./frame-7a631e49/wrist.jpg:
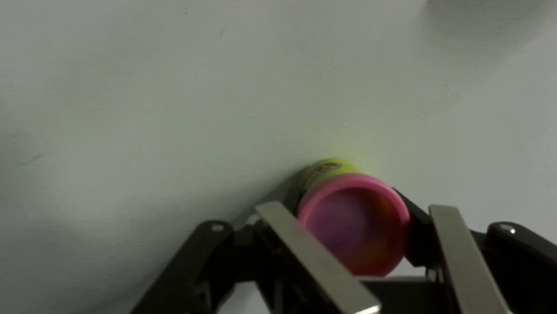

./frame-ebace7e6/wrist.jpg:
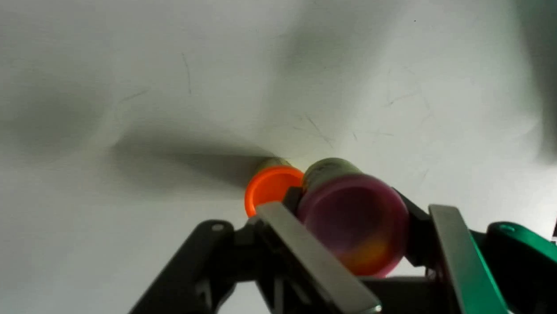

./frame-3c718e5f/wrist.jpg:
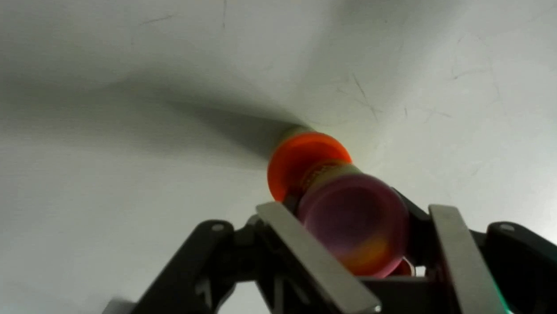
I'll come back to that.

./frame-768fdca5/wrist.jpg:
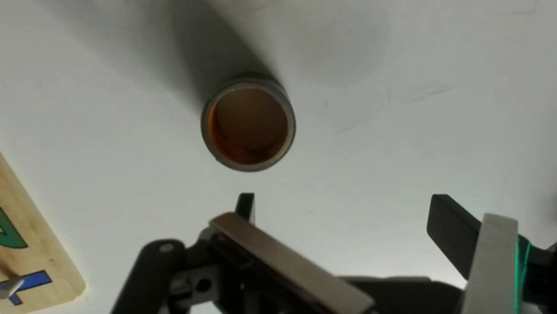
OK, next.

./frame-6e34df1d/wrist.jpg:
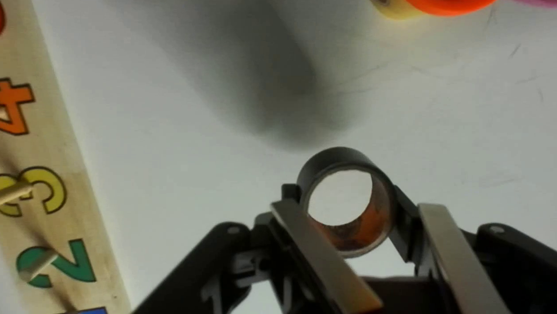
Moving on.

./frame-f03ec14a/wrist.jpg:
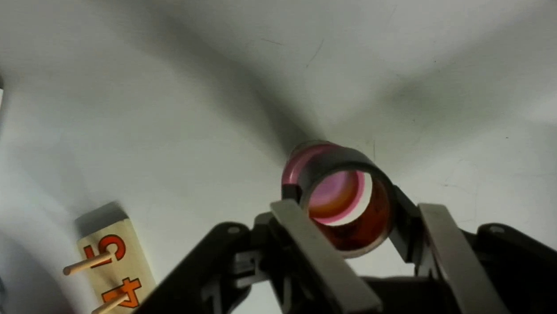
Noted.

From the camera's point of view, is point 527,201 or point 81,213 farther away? point 81,213
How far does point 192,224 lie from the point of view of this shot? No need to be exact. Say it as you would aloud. thirty-two centimetres
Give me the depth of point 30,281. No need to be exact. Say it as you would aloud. thirty-three centimetres
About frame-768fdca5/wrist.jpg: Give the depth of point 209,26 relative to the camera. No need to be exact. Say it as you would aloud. sixteen centimetres
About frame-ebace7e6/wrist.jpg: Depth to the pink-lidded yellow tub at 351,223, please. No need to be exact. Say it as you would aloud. thirteen centimetres
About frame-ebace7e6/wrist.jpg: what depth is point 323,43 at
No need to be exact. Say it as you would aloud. twenty-six centimetres
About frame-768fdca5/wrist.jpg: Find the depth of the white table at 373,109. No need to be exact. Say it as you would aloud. eighteen centimetres
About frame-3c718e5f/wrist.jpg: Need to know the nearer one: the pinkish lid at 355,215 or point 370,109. the pinkish lid at 355,215
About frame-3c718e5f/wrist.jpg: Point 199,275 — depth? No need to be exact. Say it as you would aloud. nine centimetres
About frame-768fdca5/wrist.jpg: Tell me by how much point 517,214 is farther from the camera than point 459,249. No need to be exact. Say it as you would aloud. eight centimetres
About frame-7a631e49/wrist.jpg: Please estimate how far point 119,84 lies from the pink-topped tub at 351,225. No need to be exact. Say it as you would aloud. fifteen centimetres
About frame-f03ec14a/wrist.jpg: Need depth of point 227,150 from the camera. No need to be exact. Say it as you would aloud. thirty-one centimetres
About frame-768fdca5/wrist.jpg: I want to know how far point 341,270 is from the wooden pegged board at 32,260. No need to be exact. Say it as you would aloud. nineteen centimetres
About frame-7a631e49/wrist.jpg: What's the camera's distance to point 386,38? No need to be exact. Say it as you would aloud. seventeen centimetres
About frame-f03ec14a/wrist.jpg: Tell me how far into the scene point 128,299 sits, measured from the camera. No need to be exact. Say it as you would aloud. thirty-one centimetres
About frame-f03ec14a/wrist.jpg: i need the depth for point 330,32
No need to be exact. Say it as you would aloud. thirty-one centimetres
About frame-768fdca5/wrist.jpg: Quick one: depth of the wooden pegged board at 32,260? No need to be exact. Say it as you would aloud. twenty centimetres
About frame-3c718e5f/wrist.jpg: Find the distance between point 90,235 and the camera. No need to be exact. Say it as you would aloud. twenty-five centimetres
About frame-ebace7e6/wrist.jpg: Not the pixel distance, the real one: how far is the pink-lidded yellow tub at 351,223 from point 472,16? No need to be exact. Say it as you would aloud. twenty-three centimetres
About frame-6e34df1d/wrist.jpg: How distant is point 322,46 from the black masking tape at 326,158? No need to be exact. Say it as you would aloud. six centimetres
